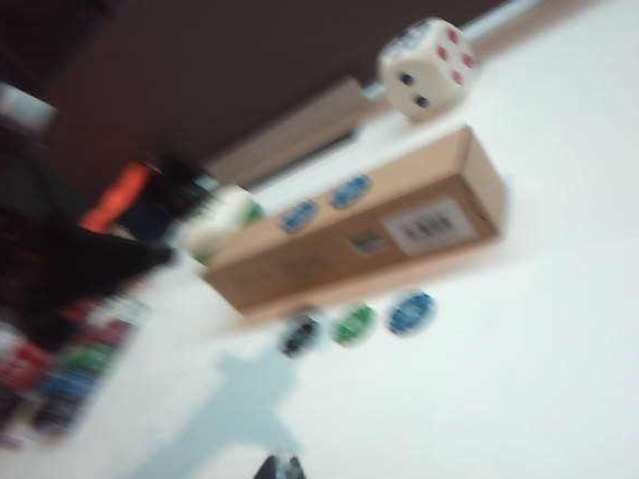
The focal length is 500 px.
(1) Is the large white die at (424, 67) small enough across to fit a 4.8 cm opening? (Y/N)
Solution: N
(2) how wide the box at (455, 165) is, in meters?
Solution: Something like 0.085 m.
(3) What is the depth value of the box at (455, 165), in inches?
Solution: The box at (455, 165) sits about 13.5 in away.
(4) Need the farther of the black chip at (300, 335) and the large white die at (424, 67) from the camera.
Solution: That's the large white die.
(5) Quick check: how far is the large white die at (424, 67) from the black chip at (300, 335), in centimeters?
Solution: It's about 33.3 cm.
